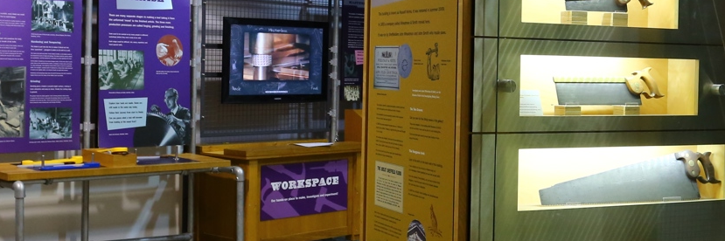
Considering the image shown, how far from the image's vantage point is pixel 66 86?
602cm

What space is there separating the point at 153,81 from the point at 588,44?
4074mm

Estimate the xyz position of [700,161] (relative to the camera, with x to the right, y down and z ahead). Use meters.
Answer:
(1.18, 0.14, 3.25)

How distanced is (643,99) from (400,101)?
0.84 metres

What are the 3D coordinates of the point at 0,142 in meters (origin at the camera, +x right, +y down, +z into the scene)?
(-2.19, 0.13, 5.81)

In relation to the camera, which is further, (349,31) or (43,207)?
(349,31)

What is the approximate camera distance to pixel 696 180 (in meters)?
3.26

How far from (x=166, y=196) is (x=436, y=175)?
14.2 ft

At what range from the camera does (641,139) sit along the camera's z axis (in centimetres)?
310

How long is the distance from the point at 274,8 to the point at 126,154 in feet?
5.86

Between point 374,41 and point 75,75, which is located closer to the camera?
point 374,41

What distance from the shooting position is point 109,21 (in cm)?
621

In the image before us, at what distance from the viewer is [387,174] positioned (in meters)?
3.10

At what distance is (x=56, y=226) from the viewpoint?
20.8ft

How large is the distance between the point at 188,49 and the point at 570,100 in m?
4.10

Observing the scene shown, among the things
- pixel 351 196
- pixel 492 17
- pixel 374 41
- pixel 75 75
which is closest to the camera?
pixel 492 17

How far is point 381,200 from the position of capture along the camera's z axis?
3.14 metres

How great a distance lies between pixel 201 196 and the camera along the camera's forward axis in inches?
272

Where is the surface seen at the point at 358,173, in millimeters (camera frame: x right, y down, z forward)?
(-28, 394, 7136)

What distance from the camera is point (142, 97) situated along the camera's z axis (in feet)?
21.0

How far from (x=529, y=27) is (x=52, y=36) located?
396 cm

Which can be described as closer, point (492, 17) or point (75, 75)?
point (492, 17)

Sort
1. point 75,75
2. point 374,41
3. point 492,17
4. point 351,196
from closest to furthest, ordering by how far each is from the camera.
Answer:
point 492,17
point 374,41
point 75,75
point 351,196
